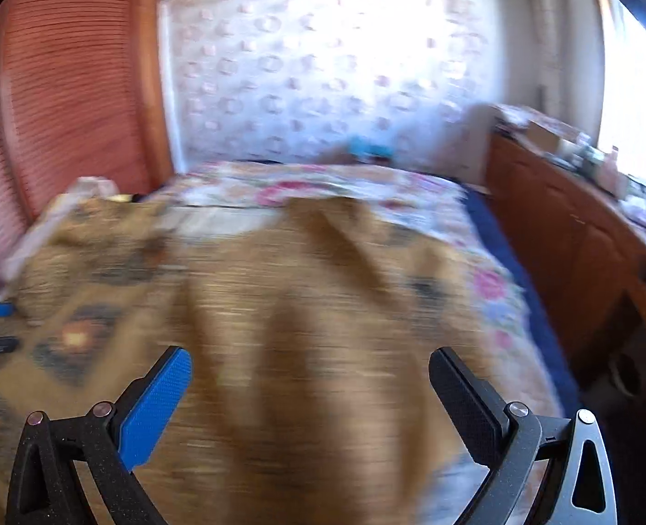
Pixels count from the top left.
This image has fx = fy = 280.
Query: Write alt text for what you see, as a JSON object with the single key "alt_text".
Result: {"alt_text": "A blurry view past two black gripper jaws of a brown patterned cloth rumpled over a bed with a floral sheet, with a cluttered wooden cabinet to the right."}
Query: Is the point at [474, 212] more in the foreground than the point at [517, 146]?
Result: yes
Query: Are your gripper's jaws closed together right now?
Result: No, they're apart.
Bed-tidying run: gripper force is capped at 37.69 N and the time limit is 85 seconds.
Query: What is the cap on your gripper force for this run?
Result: The gripper force is capped at 37.69 N.
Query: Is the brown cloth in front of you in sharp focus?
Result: No, the brown cloth looks blurred, as if by motion.
